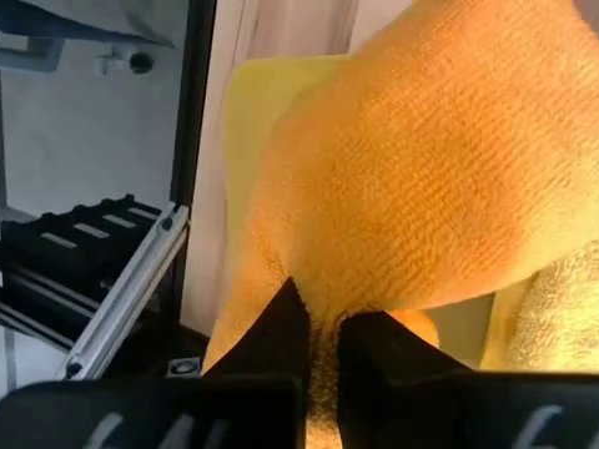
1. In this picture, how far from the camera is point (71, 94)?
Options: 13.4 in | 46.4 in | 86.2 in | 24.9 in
46.4 in
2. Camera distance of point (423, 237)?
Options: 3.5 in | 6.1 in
3.5 in
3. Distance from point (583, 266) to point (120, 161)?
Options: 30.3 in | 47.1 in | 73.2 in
47.1 in
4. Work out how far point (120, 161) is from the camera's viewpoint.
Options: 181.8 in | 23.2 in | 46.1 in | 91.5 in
46.1 in
